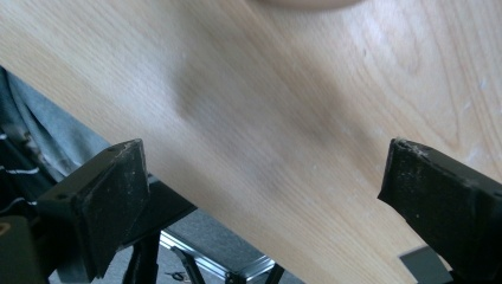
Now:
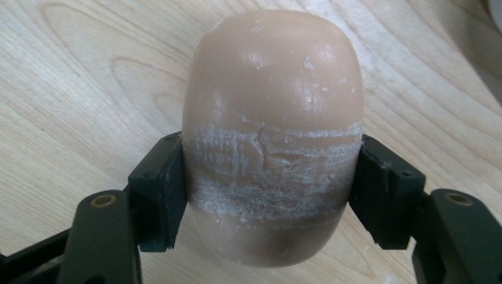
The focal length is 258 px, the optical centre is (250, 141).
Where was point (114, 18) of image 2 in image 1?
out of view
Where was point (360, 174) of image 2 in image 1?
on the gripper
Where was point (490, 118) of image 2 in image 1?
out of view
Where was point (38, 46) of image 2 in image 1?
out of view
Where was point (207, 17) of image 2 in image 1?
out of view
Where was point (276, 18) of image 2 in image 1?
out of view
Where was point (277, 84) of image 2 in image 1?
out of view
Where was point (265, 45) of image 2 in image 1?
out of view
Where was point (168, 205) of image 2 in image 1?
on the gripper
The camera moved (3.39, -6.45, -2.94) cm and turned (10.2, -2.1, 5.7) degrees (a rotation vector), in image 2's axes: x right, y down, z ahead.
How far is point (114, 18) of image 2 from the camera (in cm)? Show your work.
In image 1: out of view, so can't triangulate
Depth ≈ 9.8 cm
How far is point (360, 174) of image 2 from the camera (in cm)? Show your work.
In image 1: it moves with the camera, so can't triangulate
Depth ≈ 8.3 cm
